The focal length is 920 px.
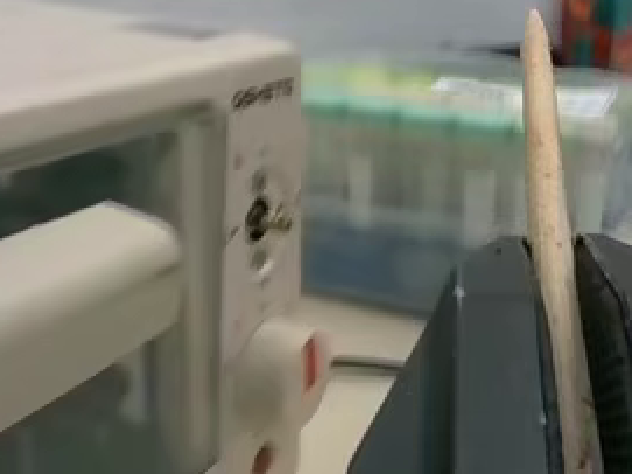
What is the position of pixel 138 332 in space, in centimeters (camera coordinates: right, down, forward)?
(-3.7, 2.1, 21.1)

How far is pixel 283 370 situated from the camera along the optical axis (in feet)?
1.049

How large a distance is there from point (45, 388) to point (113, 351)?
1.9cm

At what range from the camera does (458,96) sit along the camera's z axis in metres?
0.577

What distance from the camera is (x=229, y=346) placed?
30.0 centimetres

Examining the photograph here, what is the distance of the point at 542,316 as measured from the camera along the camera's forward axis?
0.075 m

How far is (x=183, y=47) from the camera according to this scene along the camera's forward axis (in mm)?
271

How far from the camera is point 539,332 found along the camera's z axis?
73mm

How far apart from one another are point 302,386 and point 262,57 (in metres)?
0.118

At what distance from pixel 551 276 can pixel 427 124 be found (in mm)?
467

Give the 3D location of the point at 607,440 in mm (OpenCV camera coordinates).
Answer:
(22, 16, 68)

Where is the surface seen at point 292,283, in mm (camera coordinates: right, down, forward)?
(-7, 16, 321)

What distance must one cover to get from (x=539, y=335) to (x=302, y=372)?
0.258 meters

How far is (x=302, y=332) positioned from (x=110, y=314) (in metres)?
0.130

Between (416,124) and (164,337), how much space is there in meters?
0.304

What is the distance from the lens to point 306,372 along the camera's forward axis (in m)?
0.330

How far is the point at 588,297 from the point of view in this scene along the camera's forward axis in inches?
3.17

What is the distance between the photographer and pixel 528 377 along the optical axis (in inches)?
2.68
